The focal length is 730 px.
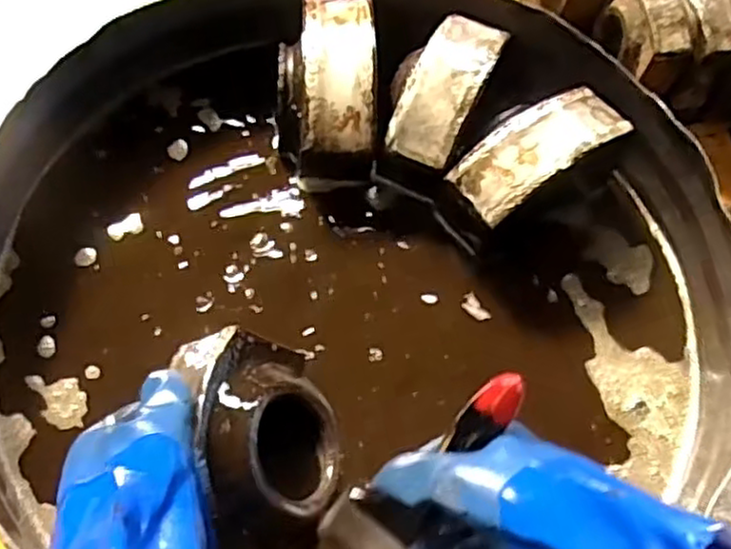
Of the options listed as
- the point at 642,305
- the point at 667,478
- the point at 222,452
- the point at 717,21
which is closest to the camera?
the point at 222,452

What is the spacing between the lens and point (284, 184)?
635 millimetres

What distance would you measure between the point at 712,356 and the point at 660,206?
145 mm

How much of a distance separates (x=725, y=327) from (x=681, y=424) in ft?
0.27

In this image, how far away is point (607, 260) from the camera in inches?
25.23

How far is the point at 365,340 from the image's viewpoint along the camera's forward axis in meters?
0.58

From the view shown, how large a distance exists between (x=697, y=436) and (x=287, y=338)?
1.057ft

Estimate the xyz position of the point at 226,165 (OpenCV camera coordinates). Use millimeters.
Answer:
(-124, -97, 642)

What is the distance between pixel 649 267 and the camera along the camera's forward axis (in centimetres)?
63.6

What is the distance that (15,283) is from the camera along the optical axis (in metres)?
0.57

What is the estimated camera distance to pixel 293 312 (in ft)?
1.90

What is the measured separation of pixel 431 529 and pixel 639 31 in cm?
81.6

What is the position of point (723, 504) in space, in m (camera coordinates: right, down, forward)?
(0.409, 0.263, 0.843)

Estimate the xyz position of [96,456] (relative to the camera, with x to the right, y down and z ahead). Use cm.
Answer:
(-14.9, 10.1, 40.4)

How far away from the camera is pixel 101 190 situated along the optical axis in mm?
616

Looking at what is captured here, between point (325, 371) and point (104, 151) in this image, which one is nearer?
point (325, 371)

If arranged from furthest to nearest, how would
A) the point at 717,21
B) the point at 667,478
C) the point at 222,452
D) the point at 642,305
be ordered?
1. the point at 717,21
2. the point at 642,305
3. the point at 667,478
4. the point at 222,452

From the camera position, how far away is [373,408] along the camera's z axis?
21.71 inches

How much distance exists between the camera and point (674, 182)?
0.62 m

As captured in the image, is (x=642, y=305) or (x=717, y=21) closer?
(x=642, y=305)

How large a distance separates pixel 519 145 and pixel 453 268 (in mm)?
114

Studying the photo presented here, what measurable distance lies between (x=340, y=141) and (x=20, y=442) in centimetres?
33.1
